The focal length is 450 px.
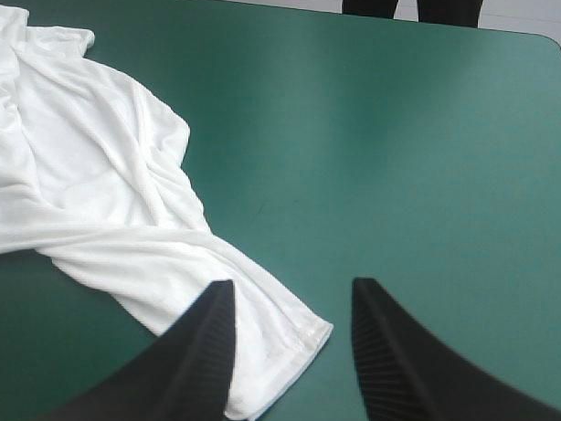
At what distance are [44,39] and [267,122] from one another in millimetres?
348

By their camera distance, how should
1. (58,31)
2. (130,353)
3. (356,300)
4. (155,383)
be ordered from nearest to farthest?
(155,383)
(356,300)
(130,353)
(58,31)

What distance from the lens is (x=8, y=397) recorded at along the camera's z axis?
350 mm

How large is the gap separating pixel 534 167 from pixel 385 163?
0.164 m

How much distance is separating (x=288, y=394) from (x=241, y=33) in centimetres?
51.1

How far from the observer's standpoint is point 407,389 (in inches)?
2.94

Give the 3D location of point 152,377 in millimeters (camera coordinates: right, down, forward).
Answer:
(-21, 27, 76)

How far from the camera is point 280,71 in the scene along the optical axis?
1.980 feet

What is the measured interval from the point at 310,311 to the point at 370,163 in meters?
0.192

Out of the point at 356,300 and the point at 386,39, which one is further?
the point at 386,39

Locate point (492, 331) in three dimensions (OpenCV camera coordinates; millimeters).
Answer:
(180, 102, 388)

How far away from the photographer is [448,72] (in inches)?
23.98

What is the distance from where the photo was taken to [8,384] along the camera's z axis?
35.6cm

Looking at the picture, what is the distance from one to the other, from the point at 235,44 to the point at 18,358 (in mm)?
471

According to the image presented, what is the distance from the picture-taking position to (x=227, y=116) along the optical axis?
54.6 cm

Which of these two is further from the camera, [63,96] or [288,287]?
[63,96]

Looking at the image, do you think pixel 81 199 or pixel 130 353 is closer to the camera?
pixel 130 353

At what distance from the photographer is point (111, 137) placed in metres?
0.509

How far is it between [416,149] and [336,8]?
1.946m

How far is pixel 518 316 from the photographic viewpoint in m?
0.396

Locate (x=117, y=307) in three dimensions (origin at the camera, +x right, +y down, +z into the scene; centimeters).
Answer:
(-14.0, 8.3, 39.4)

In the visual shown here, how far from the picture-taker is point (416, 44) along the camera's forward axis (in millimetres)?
651

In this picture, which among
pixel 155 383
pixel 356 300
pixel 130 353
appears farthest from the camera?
pixel 130 353
